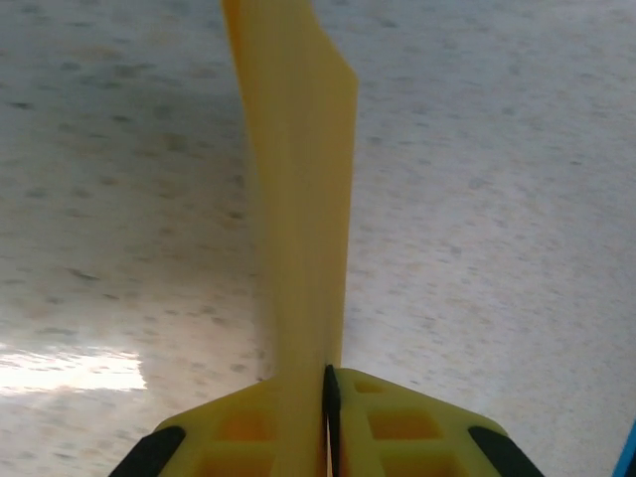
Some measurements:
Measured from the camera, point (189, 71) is 105 millimetres away.
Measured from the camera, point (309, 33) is 120 millimetres away.
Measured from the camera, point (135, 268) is 111 millimetres away.
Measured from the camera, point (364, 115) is 137 millimetres away.
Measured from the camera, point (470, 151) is 171 millimetres away.
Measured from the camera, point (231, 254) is 125 millimetres away.
